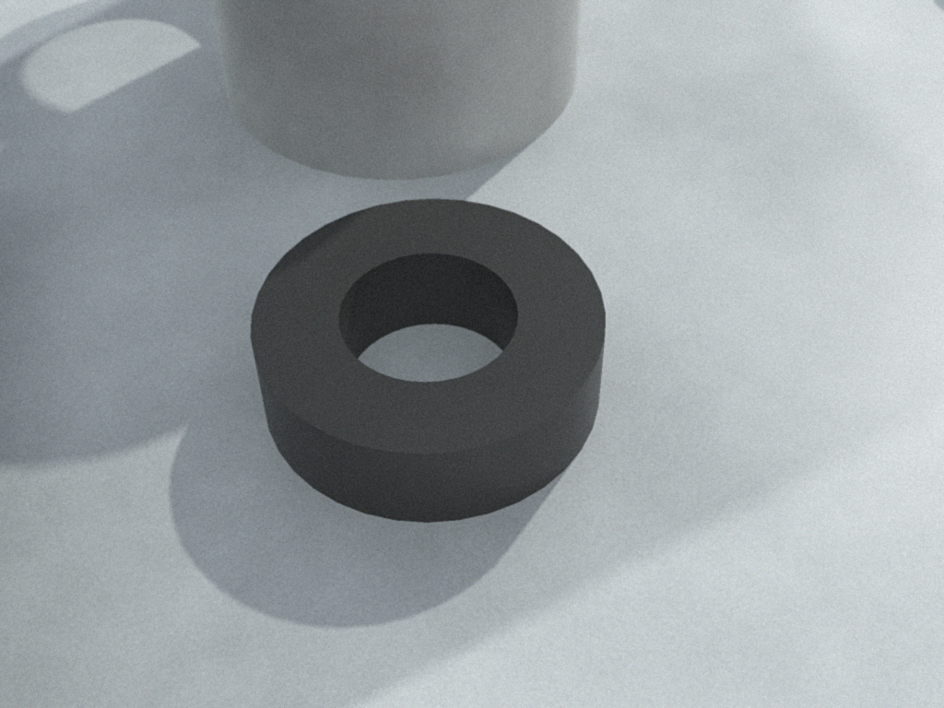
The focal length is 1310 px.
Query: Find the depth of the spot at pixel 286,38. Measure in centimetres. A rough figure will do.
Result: 27
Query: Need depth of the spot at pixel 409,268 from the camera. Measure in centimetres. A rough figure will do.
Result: 25
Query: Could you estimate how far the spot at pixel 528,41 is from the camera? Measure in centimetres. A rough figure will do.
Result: 28
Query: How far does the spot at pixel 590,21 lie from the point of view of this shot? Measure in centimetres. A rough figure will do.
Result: 33
